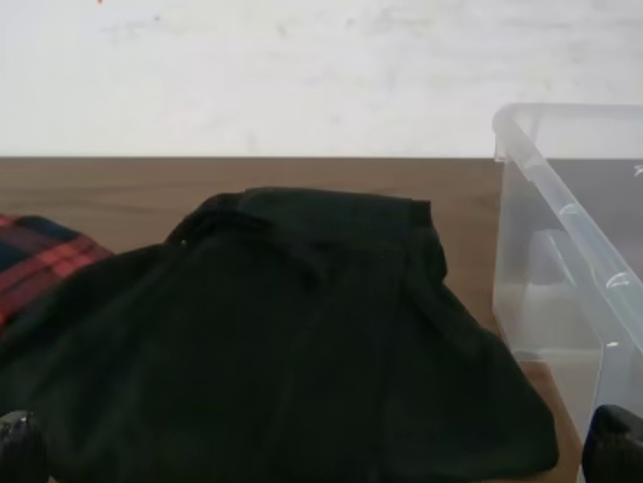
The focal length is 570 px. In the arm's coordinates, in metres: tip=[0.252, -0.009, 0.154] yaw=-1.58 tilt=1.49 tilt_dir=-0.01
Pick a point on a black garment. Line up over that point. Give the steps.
Black garment: pixel (259, 376)
Going straight down, the gripper lands: below the image
Gap right in the image ~ -0.018 m
Gap up in the image ~ 0.138 m
Image right, in the arm's axes = (cos(yaw), sin(yaw)) = (cos(-1.58), sin(-1.58)) = (-0.009, -1.000)
Image up, in the arm's axes = (-sin(yaw), cos(yaw)) = (1.000, -0.009)
Move = gap right * image right + gap up * image up = -0.018 * (-0.009, -1.000) + 0.138 * (1.000, -0.009) = (0.138, 0.017) m
Target = tip + move = (0.252, -0.009) + (0.138, 0.017) = (0.390, 0.008) m
Length of the move = sqrt(0.138**2 + 0.017**2) = 0.139 m
Lined up to begin with (within 0.02 m)? 0.139 >= 0.02, so no
